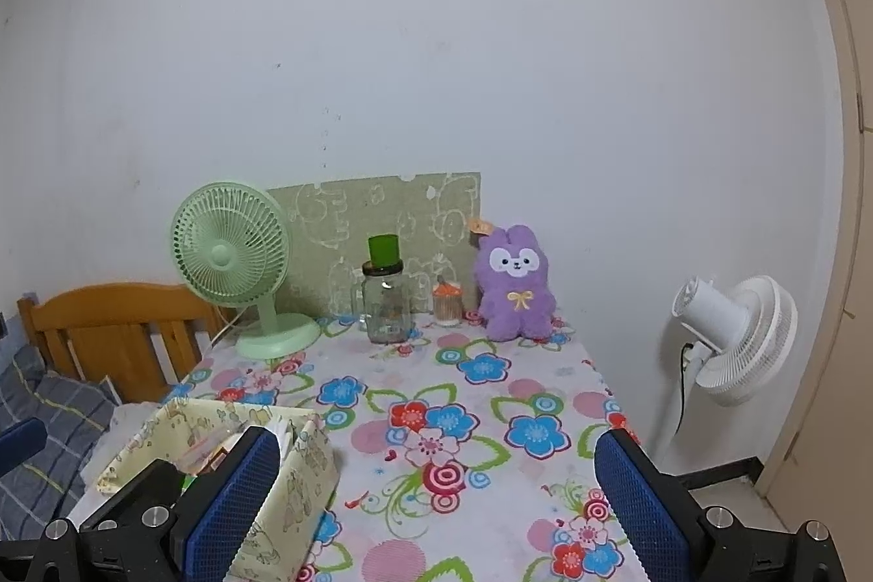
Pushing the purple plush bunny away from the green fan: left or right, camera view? Right.
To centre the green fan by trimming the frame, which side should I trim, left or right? Right.
